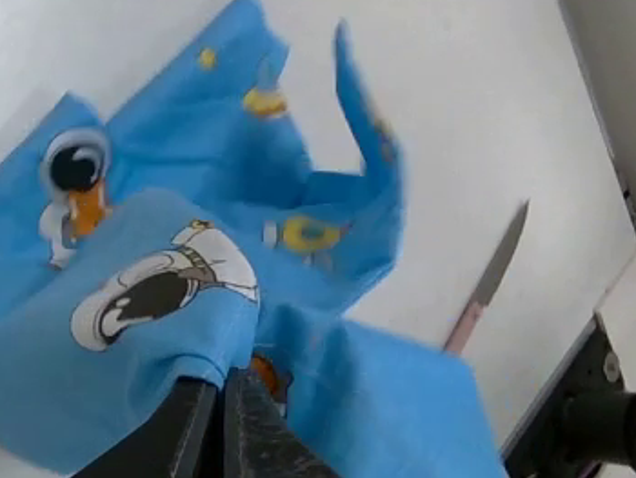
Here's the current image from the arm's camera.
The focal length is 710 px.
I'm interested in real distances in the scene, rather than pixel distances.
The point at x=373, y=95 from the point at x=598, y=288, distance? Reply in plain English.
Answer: Straight-line distance, the point at x=373, y=95 to the point at x=598, y=288: 13.6 inches.
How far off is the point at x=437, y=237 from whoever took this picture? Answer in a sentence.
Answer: The camera's distance to the point at x=437, y=237 comes out to 21.5 inches.
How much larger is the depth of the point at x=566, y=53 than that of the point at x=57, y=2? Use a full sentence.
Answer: The additional distance from the camera to the point at x=566, y=53, beyond the point at x=57, y=2, is 14.1 inches.
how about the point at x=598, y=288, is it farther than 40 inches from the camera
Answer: No
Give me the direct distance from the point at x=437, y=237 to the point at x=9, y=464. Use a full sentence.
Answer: The distance separating the point at x=437, y=237 and the point at x=9, y=464 is roughly 13.7 inches.
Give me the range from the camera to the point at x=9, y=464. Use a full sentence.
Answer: The camera is separated from the point at x=9, y=464 by 12.2 inches.
